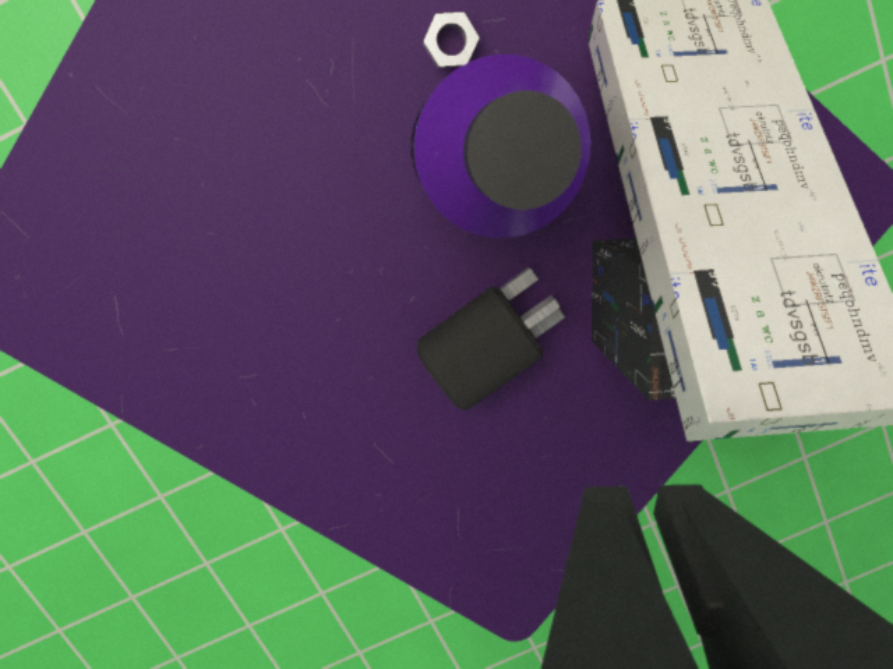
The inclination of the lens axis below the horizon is 73 degrees.
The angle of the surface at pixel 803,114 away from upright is 48 degrees.
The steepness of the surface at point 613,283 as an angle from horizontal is 90 degrees.
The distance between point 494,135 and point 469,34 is 11.6 cm.
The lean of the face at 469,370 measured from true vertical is 90 degrees.
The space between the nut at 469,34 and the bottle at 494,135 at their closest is 0.5 cm.
